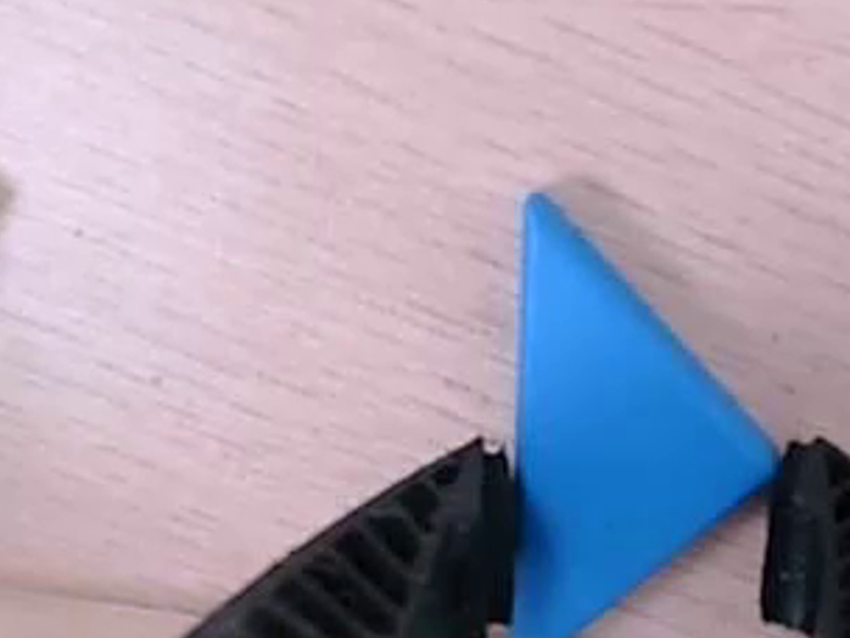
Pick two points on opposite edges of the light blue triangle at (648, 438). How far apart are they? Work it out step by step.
Real size ≈ 2.4 cm
Opposite edges: (516, 434), (776, 442)
Size in the image = sqrt((776 - 516)^2 + (442 - 434)^2) = 260 px
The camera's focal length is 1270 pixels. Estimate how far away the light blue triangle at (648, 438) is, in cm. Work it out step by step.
Depth = focal length * real size / size in the image = 1270 * 2.4 / 260 = 11.7 cm
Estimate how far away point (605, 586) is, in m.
0.123
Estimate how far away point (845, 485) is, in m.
0.113
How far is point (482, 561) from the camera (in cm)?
11.6
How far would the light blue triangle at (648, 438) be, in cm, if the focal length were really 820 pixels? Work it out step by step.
Depth = focal length * real size / size in the image = 820 * 2.4 / 260 = 7.6 cm
